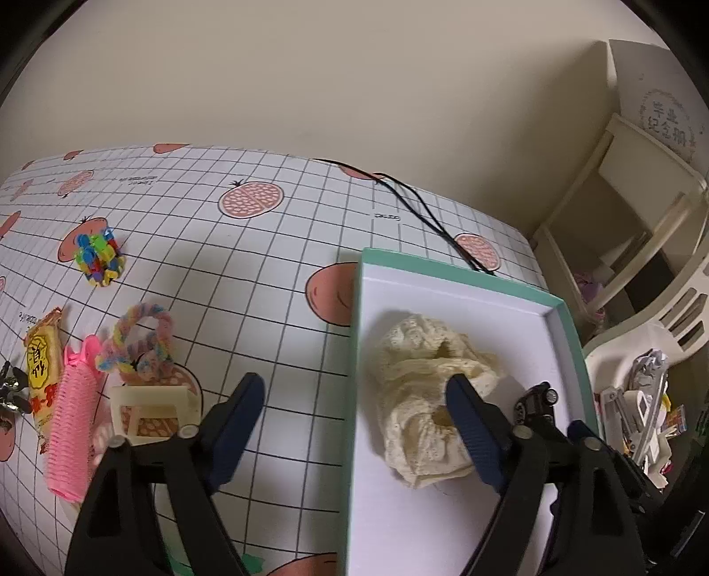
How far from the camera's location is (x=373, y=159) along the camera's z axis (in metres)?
0.378

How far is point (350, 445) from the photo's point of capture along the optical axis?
12.8 centimetres

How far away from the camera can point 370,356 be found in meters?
0.177

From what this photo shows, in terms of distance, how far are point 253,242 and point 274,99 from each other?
0.869 feet

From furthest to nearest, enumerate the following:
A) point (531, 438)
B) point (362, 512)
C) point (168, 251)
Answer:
point (168, 251), point (362, 512), point (531, 438)

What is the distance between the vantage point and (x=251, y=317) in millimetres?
179

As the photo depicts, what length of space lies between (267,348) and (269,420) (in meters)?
0.047

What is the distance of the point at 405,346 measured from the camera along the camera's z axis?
0.535ft

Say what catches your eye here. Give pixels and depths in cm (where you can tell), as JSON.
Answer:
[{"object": "cream lace cloth", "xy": [425, 380]}, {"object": "mint-rimmed box", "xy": [354, 354], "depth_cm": 15.6}, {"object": "yellow snack packet", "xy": [44, 377]}, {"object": "checked tabletop", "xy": [248, 265], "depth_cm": 20.3}, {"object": "black cord", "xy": [421, 213]}, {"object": "pink hair roller", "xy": [73, 425]}]

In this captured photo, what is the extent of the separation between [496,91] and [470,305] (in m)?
0.317

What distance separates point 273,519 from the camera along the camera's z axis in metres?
0.111

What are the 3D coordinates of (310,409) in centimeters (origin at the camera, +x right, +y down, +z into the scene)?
(-2.6, 6.3, 15.4)

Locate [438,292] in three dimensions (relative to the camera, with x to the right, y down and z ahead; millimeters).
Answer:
(73, -11, 226)

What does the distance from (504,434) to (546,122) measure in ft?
1.477

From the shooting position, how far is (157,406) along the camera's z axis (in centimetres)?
10.5

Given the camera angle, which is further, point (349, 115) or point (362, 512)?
point (349, 115)

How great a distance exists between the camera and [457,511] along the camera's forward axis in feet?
0.425

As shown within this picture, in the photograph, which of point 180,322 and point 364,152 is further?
point 364,152
